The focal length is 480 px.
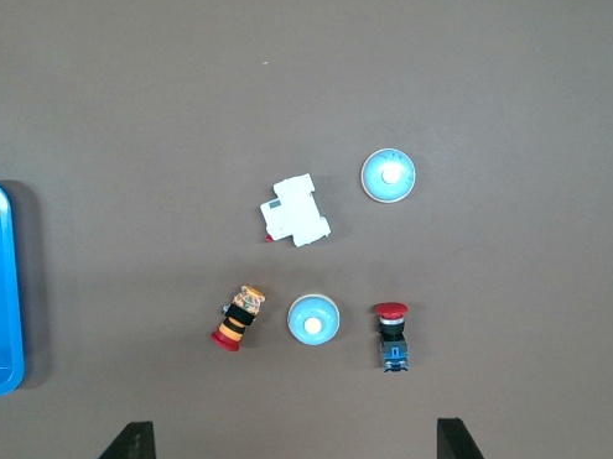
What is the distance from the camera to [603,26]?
0.56m

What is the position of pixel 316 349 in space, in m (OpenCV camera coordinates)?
(0.013, 0.152, 0.597)

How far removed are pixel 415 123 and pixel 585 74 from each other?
0.684 feet

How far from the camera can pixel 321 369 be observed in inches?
23.55

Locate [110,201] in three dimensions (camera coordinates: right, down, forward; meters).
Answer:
(-0.239, -0.034, 0.598)

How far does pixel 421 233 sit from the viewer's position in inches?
22.92

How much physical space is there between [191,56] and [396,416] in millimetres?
511

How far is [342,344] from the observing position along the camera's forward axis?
59.5 centimetres

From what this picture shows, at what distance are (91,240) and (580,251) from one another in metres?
0.60

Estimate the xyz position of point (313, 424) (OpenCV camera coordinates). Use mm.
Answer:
(10, 251, 603)

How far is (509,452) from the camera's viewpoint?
592 millimetres

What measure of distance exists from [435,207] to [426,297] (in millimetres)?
112

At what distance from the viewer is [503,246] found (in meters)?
0.58

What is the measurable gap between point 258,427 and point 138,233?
289mm

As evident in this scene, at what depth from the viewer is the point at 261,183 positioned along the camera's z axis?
58.8cm

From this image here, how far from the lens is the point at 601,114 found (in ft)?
1.84

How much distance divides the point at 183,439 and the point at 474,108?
0.55 m

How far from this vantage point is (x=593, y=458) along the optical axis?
587mm
